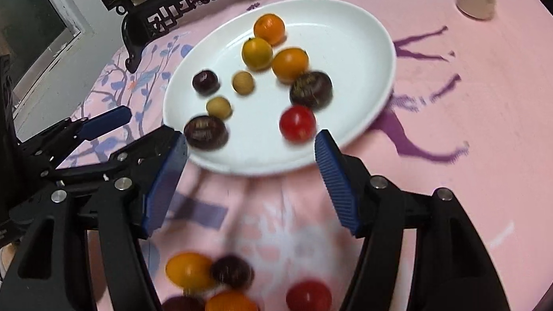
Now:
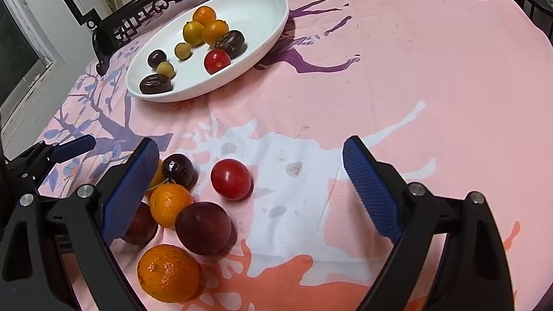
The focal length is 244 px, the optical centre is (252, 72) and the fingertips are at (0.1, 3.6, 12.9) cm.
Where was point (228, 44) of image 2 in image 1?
[312, 94]
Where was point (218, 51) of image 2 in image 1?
[301, 109]
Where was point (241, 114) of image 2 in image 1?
[324, 204]
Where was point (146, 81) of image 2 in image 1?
[193, 129]
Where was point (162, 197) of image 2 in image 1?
out of view
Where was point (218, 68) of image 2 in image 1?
[301, 138]
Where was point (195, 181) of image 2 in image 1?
[258, 280]
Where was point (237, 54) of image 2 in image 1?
[321, 106]
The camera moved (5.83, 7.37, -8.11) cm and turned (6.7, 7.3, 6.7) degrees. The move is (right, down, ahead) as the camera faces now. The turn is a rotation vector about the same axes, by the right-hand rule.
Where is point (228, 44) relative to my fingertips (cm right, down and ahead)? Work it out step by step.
Match in image 1: (312, 94)
Lens distortion: small
Corrected for the turn = (312, 94) rotated by (-6.7, -7.3, -6.7) degrees = (284, 117)
Parallax in y = 117 - 44 = 73 px
Pixels from centre = 117 - 72 = 45 px
Depth = (focal length · move down - pixels from centre · move ahead) / parallax = (244 · 7.37 - 45 · (-8.11)) / 73 = (1798.28 - (-364.95)) / 73 = 2163.23 / 73 = 29.6 cm
Right of the camera = (x - centre x) · depth / focal length = (228 - 252) · 29.6 / 244 = -2.9 cm
Down from the camera = (y - centre y) · depth / focal length = (44 - 72) · 29.6 / 244 = -3.4 cm
From the fingertips = (right, down, depth) - fingertips = (-2.9, -3.4, 29.6) - (0.1, 3.6, 12.9) = (-3.0, -7.0, 16.7) cm
Between the fingers? no
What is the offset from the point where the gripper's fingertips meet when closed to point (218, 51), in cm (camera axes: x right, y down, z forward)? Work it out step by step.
Match in image 1: (301, 109)
Lens distortion: small
Corrected for the turn = (301, 109) rotated by (-6.7, -7.3, -6.7) degrees = (276, 134)
Parallax in y = 134 - 51 = 83 px
Pixels from centre = 134 - 72 = 62 px
Depth = (focal length · move down - pixels from centre · move ahead) / parallax = (244 · 7.37 - 62 · (-8.11)) / 83 = (1798.28 - (-502.82)) / 83 = 2301.1 / 83 = 27.7 cm
Right of the camera = (x - centre x) · depth / focal length = (218 - 252) · 27.7 / 244 = -3.9 cm
Down from the camera = (y - centre y) · depth / focal length = (51 - 72) · 27.7 / 244 = -2.4 cm
From the fingertips = (right, down, depth) - fingertips = (-3.9, -2.4, 27.7) - (0.1, 3.6, 12.9) = (-4.0, -6.0, 14.8) cm
Between the fingers? no
